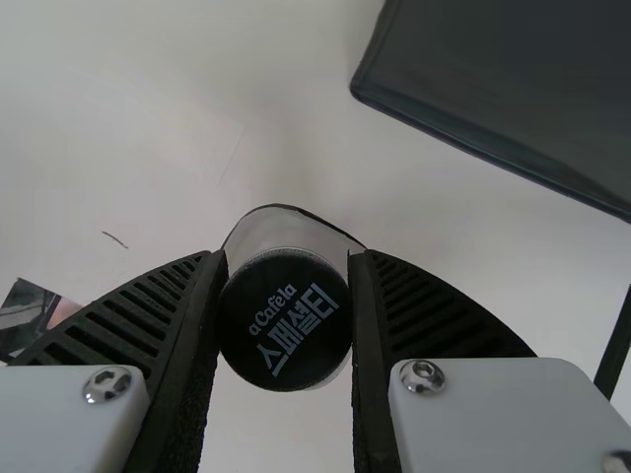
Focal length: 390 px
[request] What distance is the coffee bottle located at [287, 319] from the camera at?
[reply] About 102 mm from the camera.
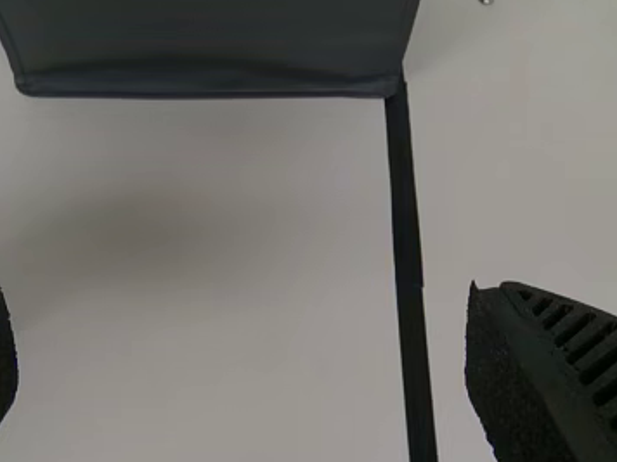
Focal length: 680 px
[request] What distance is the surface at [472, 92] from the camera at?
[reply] About 554 mm from the camera.
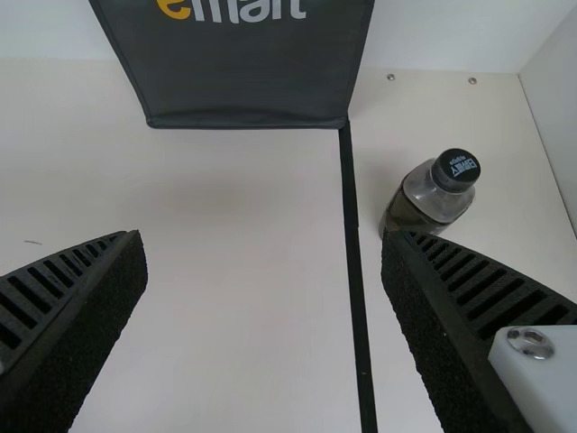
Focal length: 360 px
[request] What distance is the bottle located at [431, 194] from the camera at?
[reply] About 342 mm from the camera.
